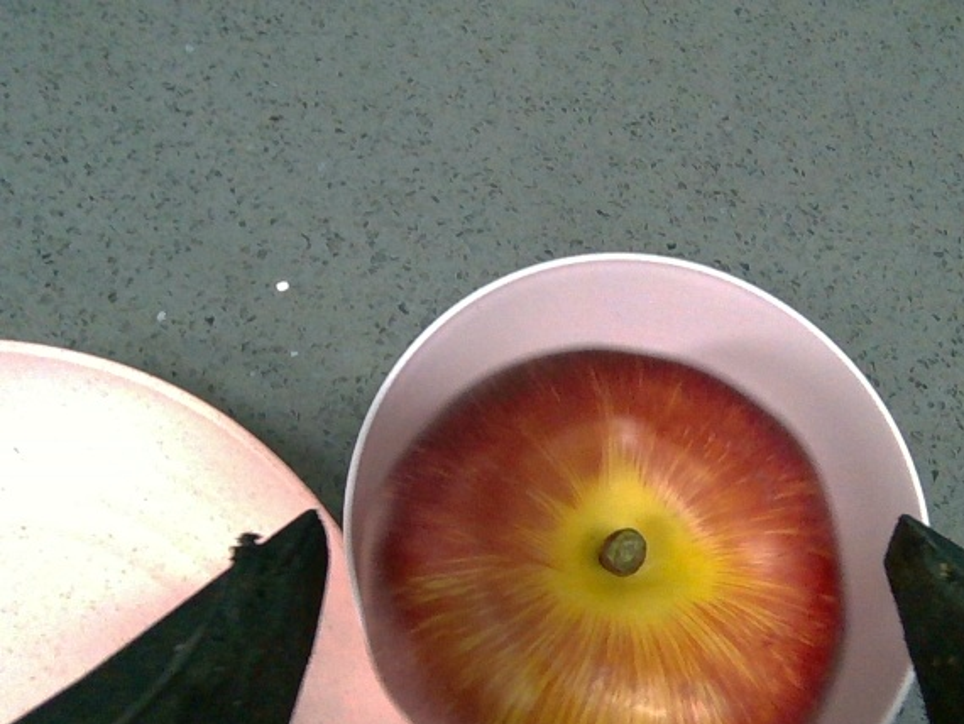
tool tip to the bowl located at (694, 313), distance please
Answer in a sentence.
It's 0.050 meters.
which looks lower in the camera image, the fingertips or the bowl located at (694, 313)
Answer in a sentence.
In the camera image, the fingertips appear lower than the bowl located at (694, 313).
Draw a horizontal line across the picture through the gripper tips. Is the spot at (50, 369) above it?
Yes.
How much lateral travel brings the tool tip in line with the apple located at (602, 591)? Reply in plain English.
Roughly 0.001 meters to the left for the apple located at (602, 591).
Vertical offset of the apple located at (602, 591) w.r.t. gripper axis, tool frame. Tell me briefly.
About 0.005 meters down.
